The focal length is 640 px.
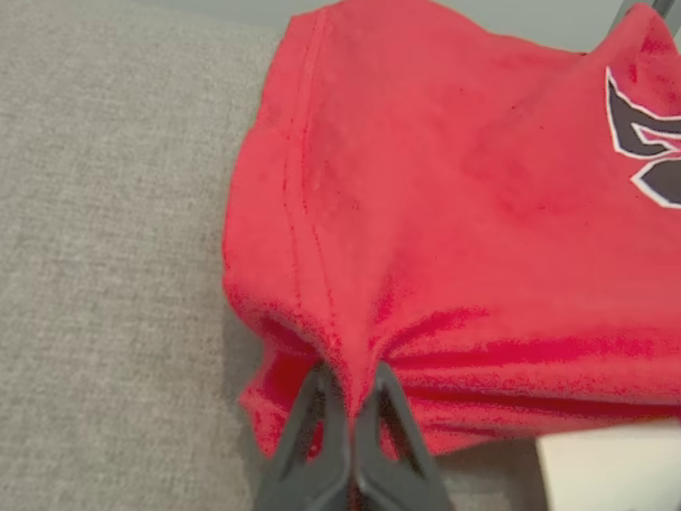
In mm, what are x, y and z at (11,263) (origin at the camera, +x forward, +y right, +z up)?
(143, -73, -2)

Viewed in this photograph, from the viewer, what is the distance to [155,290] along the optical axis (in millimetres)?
143

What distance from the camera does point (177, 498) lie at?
0.107 meters

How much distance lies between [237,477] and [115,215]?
0.079 metres

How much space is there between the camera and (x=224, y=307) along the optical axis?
14.3 centimetres

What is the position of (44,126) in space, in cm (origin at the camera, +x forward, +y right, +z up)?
(18.7, -8.4, 3.6)

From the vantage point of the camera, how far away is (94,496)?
105mm

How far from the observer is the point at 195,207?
16.9 centimetres

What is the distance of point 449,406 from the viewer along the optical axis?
4.57 inches

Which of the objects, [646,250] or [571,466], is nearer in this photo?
[571,466]

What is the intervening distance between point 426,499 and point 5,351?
9.2cm

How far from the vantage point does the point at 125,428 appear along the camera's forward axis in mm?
116

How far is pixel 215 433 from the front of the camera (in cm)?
11.8

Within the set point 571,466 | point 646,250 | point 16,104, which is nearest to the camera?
point 571,466

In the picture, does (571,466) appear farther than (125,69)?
No

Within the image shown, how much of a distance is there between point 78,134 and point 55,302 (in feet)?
0.227

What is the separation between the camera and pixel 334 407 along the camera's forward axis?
9.1cm

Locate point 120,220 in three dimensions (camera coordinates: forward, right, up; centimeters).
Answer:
(16.0, -5.4, 0.8)

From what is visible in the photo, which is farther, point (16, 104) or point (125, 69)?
point (125, 69)

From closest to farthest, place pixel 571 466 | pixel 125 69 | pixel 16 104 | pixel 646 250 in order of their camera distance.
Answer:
1. pixel 571 466
2. pixel 646 250
3. pixel 16 104
4. pixel 125 69

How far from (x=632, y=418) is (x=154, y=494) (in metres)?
0.091

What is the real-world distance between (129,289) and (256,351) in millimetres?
32

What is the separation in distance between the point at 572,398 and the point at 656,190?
11.7 cm
